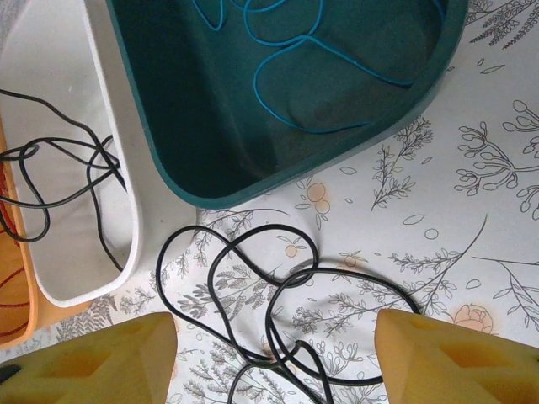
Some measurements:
Out of the white tray near <61, 58> and the dark teal plastic tray near <221, 151>, the one positioned farther from the gripper's fingertips is the white tray.
the location of the orange tray near <15, 277> relative to the dark teal plastic tray near <221, 151>, in camera left/right, up/down, forward/back: 27.5 centimeters left, 12.5 centimeters down and 17.0 centimeters forward
